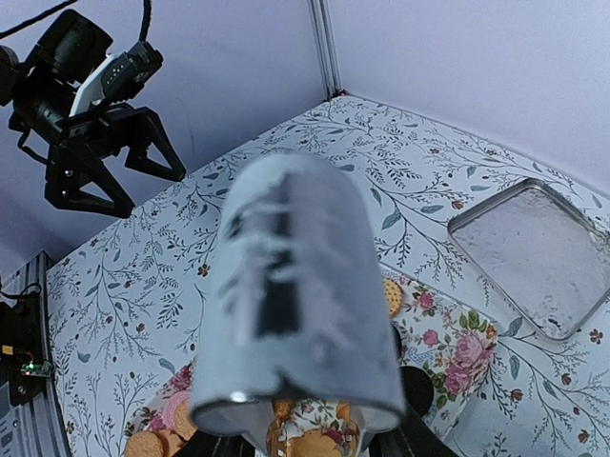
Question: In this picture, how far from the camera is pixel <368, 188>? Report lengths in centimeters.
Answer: The depth is 43.1 cm.

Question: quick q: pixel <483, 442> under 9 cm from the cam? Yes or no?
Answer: no

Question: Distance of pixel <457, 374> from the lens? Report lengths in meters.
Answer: That's 0.231 m.

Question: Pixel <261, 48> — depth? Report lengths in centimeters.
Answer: It's 58.9 cm away.

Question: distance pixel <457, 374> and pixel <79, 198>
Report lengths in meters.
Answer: Close to 0.350 m.

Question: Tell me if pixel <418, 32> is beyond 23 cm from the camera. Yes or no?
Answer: yes

